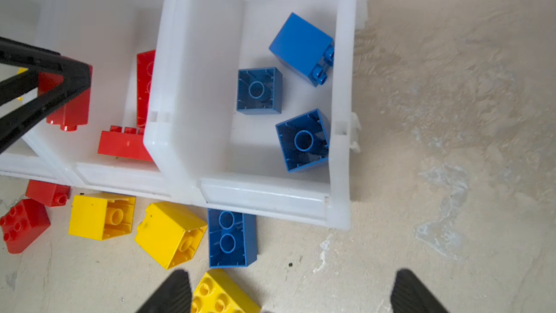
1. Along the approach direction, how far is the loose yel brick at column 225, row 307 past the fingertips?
80mm
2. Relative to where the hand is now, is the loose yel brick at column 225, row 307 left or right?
Left
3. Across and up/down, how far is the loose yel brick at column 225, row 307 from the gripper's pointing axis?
Left: 50mm, down: 128mm
